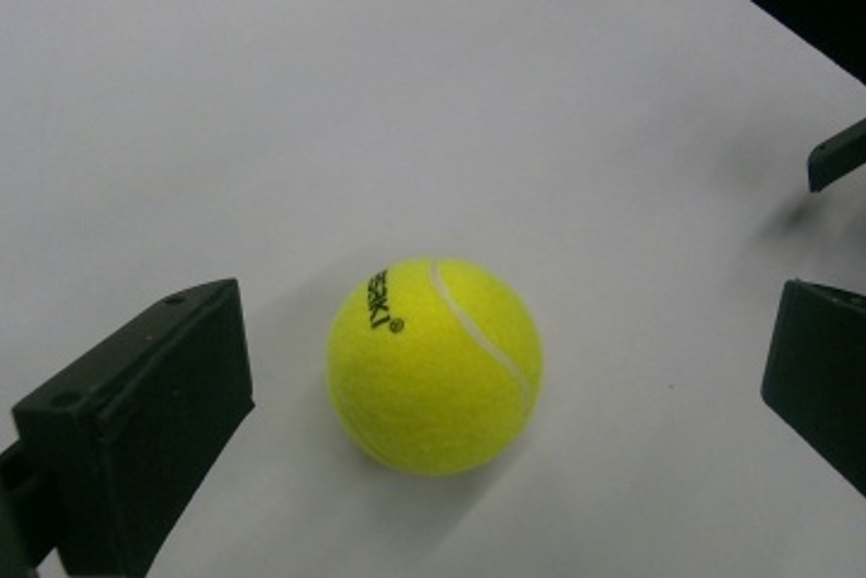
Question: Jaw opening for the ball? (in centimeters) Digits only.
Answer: 6.1

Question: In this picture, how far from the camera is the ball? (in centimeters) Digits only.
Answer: 13.3

